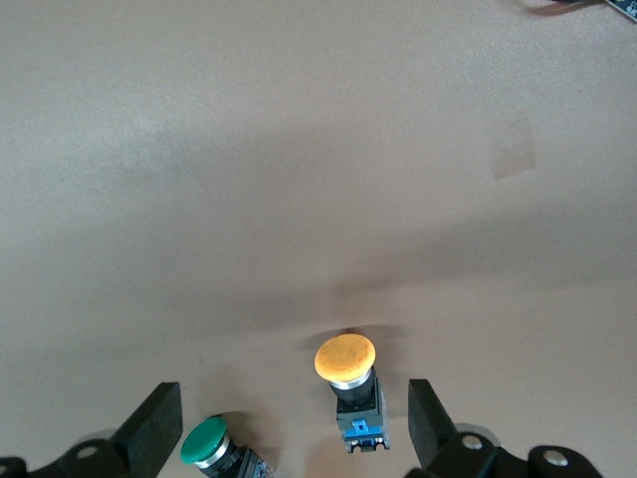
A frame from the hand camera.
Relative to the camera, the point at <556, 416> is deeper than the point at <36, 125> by 3.7 centimetres.
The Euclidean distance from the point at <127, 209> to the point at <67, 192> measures 4.1 centimetres.
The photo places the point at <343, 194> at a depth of 23.3 centimetres.
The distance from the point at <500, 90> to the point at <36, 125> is 27.4 centimetres.
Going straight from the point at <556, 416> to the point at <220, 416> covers 25.0 centimetres.
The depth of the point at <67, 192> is 24.9 centimetres.
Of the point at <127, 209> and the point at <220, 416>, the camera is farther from the point at <220, 416>.
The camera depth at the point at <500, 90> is 20.5 centimetres.
